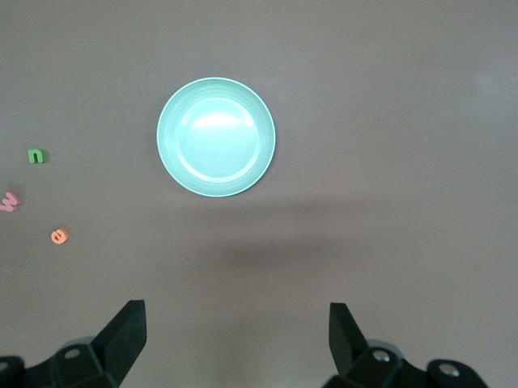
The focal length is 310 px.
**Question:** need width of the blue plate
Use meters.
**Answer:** 0.198

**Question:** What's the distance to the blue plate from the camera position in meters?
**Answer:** 0.545

